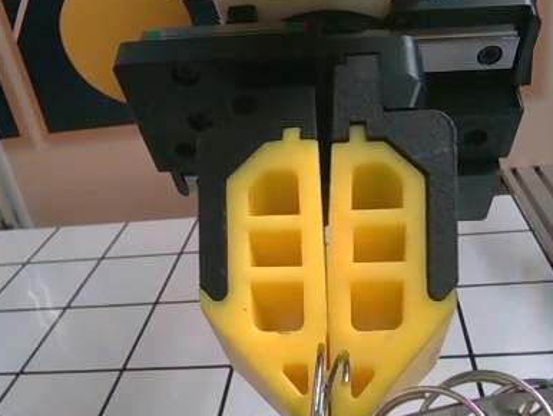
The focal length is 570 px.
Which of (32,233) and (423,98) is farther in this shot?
(32,233)

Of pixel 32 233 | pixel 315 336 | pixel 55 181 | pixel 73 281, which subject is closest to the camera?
pixel 315 336

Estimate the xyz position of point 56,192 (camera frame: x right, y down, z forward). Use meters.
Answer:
(-0.328, -0.022, 0.864)

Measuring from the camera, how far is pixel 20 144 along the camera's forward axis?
83.7cm

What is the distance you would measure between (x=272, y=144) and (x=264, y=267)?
27mm

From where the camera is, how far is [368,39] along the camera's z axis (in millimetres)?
132

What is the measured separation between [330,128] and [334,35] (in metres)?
0.022

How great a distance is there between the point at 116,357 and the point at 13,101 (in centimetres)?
46.4

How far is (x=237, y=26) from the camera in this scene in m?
0.142

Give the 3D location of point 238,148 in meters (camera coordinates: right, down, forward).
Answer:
(-0.008, -0.013, 0.125)

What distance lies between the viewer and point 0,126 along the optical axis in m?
0.830

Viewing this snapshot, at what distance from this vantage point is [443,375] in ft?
1.416

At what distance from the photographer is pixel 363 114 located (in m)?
0.123

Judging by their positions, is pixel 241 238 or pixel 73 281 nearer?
pixel 241 238

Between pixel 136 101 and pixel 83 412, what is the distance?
387 mm

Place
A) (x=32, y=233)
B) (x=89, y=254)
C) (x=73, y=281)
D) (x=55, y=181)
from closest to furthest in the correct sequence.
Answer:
(x=73, y=281) < (x=89, y=254) < (x=32, y=233) < (x=55, y=181)

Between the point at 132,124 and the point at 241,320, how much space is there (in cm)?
72.7

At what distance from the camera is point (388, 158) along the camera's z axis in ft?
0.394

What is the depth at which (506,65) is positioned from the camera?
0.144 metres

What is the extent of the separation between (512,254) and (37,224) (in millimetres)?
692

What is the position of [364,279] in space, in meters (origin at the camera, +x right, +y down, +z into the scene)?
(0.018, 0.014, 0.113)

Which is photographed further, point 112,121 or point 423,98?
point 112,121

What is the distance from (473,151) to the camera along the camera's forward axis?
0.157 meters
